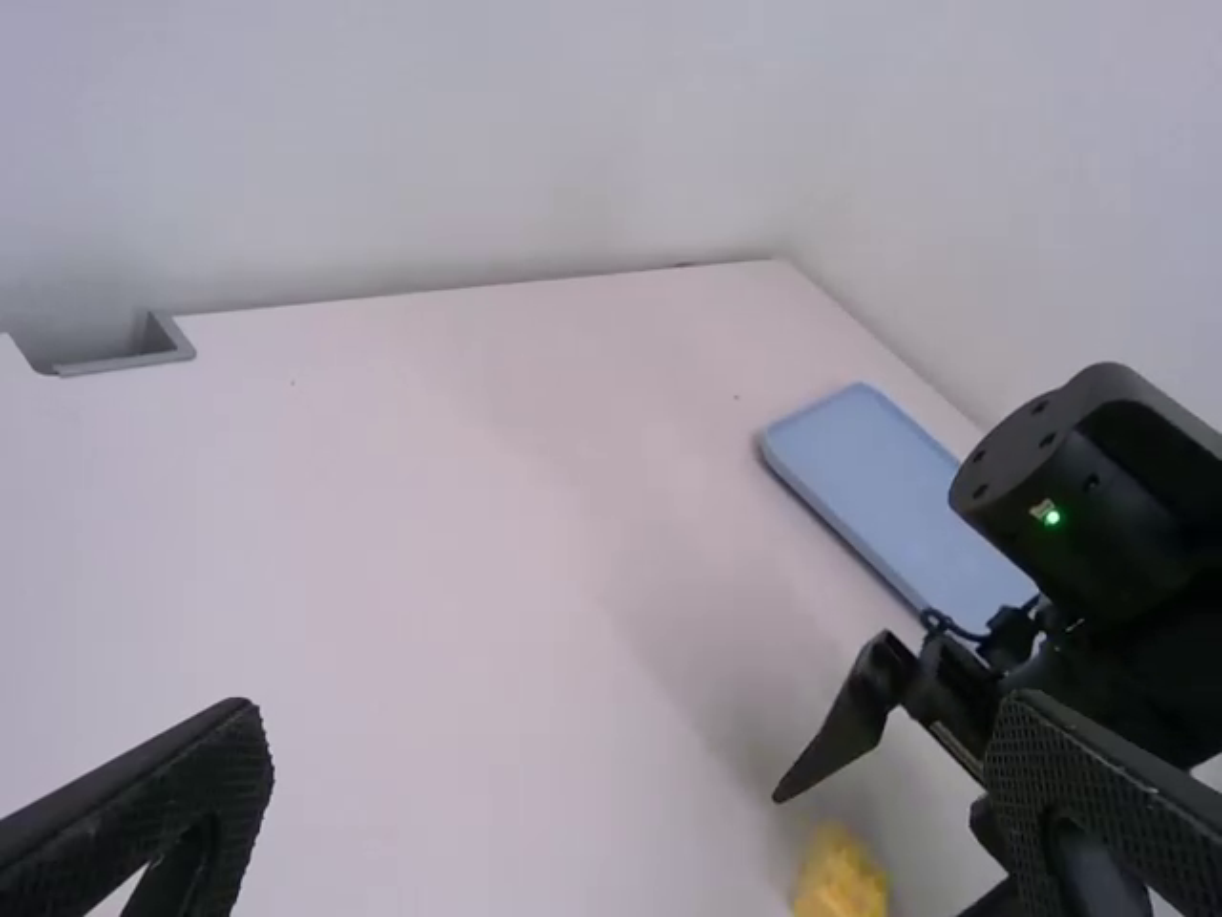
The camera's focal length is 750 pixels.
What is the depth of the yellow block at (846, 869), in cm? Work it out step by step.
Real span ≈ 3.8 cm
Opposite edges: (799, 869), (883, 869)
Span in the image = 883 − 799 = 84 px
Depth = focal length × real span ÷ span in the image = 750 × 3.8 ÷ 84 = 33.9 cm
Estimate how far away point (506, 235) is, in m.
0.556
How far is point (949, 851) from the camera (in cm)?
38.5
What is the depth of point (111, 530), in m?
0.282
